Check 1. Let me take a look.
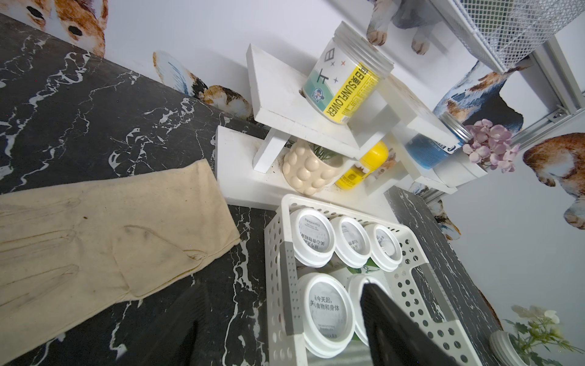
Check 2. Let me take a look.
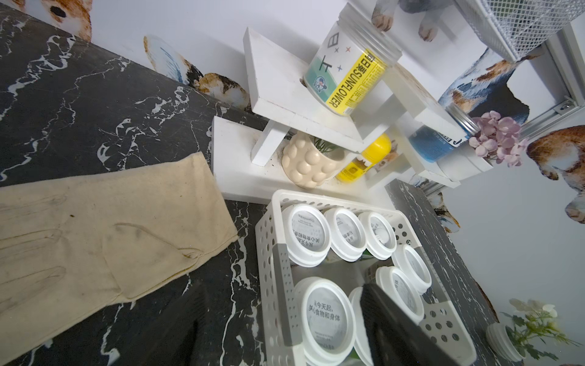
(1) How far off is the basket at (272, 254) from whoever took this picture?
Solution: 234 millimeters
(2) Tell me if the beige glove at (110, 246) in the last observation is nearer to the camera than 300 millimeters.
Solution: yes
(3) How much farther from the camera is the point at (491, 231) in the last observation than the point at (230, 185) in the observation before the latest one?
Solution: 304 millimeters
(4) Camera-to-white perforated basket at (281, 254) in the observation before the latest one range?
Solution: 234 millimeters
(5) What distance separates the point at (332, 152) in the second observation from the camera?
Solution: 345 millimeters
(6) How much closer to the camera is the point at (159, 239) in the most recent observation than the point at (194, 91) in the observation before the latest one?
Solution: 208 millimeters
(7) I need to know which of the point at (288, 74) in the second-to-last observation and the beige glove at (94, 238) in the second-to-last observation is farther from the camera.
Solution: the point at (288, 74) in the second-to-last observation
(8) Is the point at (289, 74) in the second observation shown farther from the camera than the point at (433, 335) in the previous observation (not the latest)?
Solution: no
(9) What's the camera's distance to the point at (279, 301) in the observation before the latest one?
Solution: 222 millimeters
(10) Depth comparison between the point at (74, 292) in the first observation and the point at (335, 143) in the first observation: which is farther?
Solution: the point at (335, 143) in the first observation
